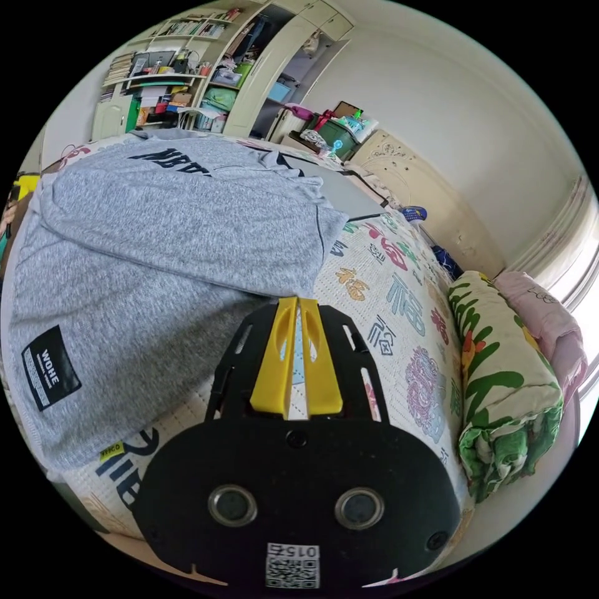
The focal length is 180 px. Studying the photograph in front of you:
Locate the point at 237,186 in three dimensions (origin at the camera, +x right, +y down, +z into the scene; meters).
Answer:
(-0.161, -0.323, 0.401)

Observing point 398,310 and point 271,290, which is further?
point 398,310

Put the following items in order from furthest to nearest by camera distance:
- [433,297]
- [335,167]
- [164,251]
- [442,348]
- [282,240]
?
[335,167], [433,297], [442,348], [282,240], [164,251]

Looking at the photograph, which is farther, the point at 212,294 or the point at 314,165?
the point at 314,165

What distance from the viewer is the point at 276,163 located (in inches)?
26.44

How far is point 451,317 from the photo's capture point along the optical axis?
34.51 inches

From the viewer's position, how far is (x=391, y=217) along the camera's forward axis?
1425 mm

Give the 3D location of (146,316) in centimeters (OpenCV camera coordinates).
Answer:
(-20.4, 1.5, 18.9)

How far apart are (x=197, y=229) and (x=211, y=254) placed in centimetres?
7.0

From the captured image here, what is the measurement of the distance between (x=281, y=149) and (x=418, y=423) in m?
1.780

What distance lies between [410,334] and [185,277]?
58.5cm

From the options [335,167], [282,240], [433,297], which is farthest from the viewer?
[335,167]

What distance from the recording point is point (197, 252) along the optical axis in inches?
10.58

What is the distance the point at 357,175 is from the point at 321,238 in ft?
7.023

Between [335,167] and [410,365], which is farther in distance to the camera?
[335,167]

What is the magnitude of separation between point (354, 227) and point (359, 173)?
6.517 feet

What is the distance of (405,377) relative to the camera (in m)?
0.370

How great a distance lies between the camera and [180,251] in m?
0.253

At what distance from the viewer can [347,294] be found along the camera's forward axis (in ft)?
1.358

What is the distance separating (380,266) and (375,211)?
80.1cm

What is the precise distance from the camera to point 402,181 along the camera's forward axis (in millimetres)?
2028

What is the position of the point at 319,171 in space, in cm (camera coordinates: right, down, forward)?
(15.6, -93.0, 102.4)

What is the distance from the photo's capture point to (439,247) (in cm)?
187.8
